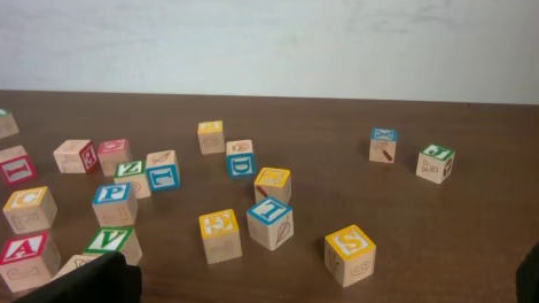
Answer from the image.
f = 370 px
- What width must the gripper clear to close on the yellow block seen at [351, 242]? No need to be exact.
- 3 cm
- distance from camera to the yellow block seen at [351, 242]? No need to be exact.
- 30 cm
